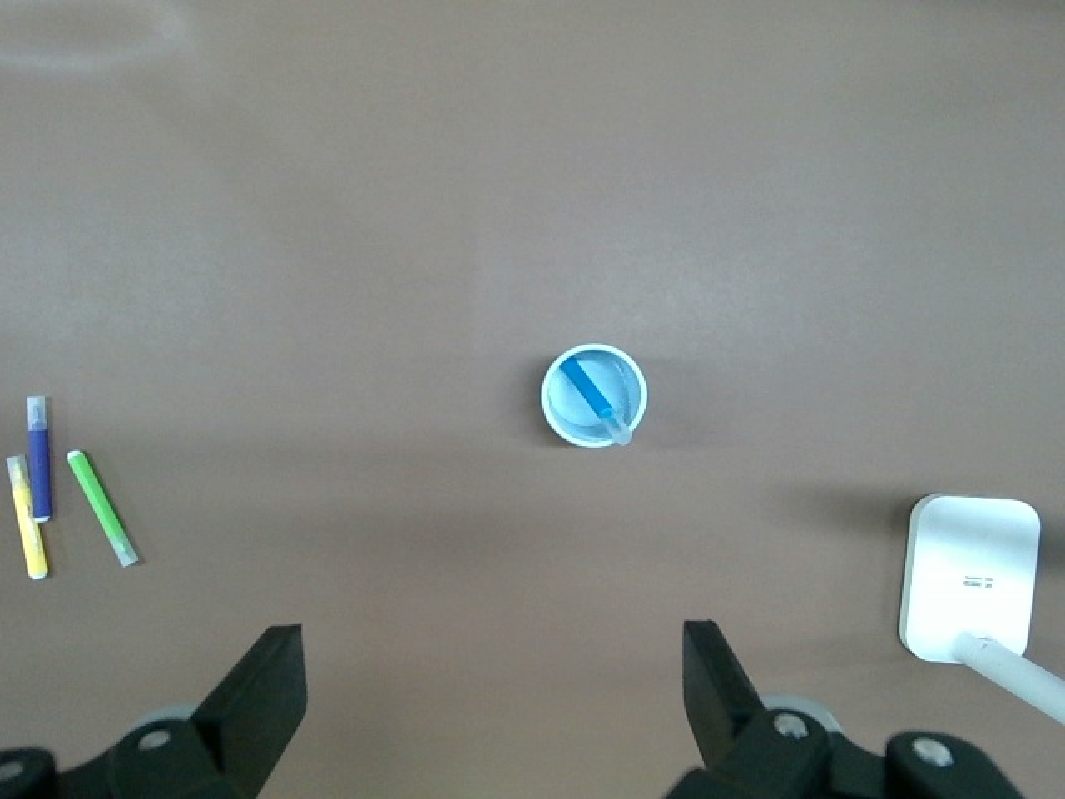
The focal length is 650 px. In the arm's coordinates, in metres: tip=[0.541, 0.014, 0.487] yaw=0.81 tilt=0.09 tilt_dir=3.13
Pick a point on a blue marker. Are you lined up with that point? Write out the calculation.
Blue marker: pixel (619, 431)
Where the gripper would land: (550, 435)
Error right in the image ≈ 0.063 m
Error up in the image ≈ 0.013 m
Image right, in the arm's axes = (cos(yaw), sin(yaw)) = (cos(0.81), sin(0.81)) = (0.689, 0.724)
Image up, in the arm's axes = (-sin(yaw), cos(yaw)) = (-0.724, 0.689)
Move = error right × image right + error up × image up = 0.063 × (0.689, 0.724) + 0.013 × (-0.724, 0.689) = (0.034, 0.055) m
Target = tip + move = (0.541, 0.014) + (0.034, 0.055) = (0.575, 0.069) m
Distance to move = √(0.034² + 0.055²) = 0.065 m
Lined up (within 0.02 m)? 0.065 ≥ 0.02, so no
